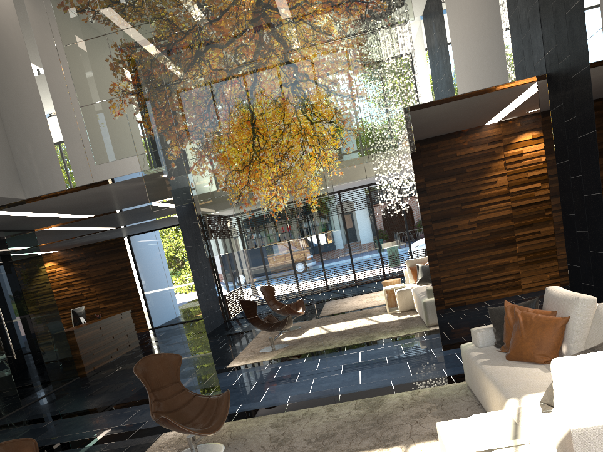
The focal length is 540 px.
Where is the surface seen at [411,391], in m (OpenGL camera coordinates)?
(1.06, -1.57, -4.99)

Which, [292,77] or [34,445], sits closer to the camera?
[34,445]

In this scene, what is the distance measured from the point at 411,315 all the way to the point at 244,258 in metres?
2.12

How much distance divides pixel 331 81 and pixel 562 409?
159 inches

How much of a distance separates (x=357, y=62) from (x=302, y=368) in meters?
3.41

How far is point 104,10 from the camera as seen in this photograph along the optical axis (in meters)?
5.79

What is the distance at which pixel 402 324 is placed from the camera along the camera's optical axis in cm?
637

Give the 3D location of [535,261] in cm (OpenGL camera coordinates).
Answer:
(388, -58, -904)

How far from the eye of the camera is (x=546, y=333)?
12.3ft

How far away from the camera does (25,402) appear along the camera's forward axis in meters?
8.23

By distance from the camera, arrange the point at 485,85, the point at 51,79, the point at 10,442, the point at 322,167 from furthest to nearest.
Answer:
the point at 51,79 > the point at 485,85 > the point at 322,167 > the point at 10,442

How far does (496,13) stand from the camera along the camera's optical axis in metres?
6.30

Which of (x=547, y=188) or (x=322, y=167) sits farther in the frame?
(x=547, y=188)

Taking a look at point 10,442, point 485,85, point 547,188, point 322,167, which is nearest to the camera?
point 10,442

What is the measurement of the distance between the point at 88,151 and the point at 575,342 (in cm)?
565

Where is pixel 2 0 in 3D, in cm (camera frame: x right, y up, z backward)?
(-337, 246, -688)

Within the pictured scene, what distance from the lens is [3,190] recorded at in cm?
648

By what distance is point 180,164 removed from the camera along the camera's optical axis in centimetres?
571

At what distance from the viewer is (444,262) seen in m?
9.19

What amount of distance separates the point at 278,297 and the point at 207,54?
265 centimetres

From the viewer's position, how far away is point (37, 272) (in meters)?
9.67

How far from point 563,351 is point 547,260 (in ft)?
18.8
